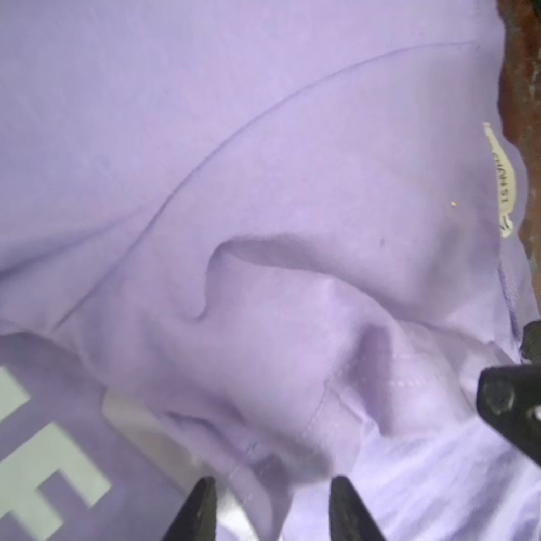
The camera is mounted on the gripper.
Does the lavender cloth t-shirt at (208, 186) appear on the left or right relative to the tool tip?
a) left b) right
a
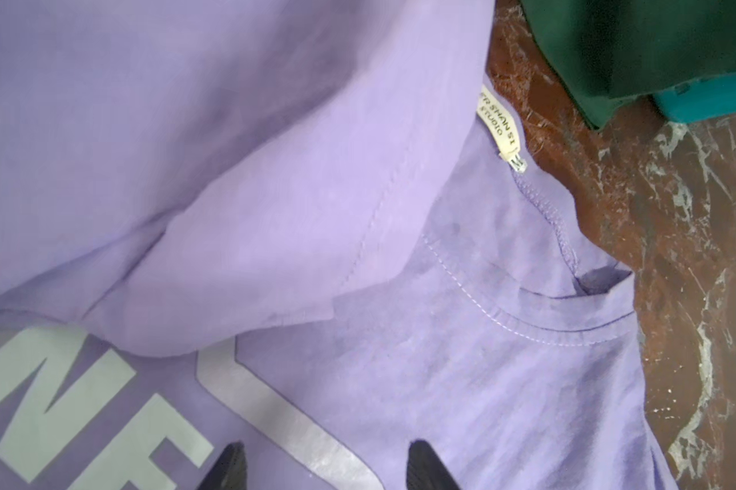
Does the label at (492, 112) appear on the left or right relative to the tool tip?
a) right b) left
a
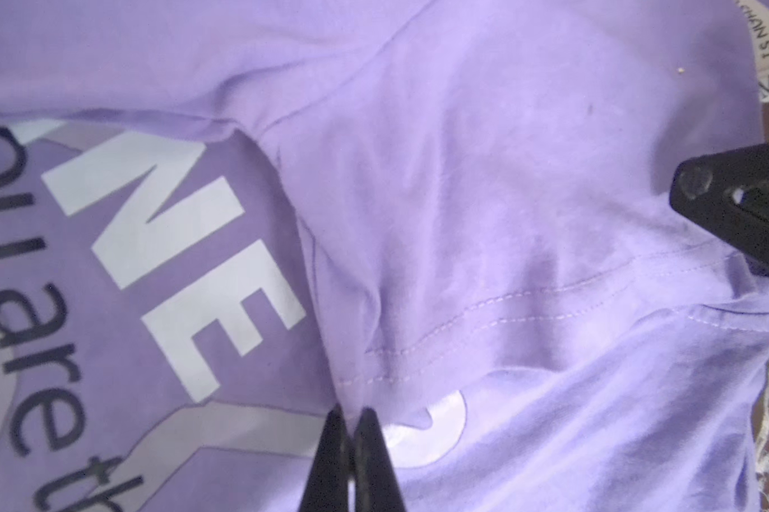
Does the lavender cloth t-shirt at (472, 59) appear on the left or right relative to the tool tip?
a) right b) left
a
